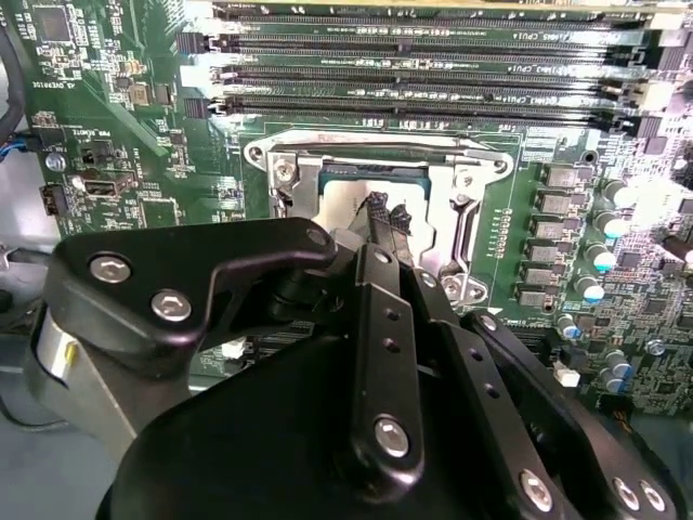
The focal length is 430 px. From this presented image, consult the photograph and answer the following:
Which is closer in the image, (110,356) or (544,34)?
(110,356)

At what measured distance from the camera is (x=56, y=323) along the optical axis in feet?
0.231

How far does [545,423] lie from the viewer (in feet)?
0.309

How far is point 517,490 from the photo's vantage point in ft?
0.202

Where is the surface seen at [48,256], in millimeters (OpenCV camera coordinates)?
(-154, -1, 221)

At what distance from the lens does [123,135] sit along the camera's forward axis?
17.2 centimetres

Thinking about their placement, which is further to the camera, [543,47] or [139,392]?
[543,47]

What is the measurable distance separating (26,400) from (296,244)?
19.5 centimetres

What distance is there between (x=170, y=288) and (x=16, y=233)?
0.650 ft

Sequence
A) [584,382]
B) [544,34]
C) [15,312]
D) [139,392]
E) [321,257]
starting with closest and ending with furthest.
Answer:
1. [139,392]
2. [321,257]
3. [544,34]
4. [584,382]
5. [15,312]

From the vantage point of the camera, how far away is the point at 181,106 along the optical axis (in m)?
0.165

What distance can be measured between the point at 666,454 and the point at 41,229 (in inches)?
12.19

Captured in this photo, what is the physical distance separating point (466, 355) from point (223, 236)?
0.190ft

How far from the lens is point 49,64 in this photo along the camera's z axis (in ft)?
0.535

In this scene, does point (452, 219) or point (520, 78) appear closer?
point (520, 78)

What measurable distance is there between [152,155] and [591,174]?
17.2cm

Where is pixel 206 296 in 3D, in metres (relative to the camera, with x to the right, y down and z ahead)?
(-0.025, 0.007, 0.077)

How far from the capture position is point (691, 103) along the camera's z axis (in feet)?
0.481

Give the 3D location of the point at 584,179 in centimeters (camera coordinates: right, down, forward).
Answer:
(9.0, -3.0, 16.1)

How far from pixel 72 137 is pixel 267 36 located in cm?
9.4

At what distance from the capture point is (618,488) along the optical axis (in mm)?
75

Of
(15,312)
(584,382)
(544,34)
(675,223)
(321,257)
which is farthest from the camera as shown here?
(15,312)

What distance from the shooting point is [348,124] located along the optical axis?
0.159m
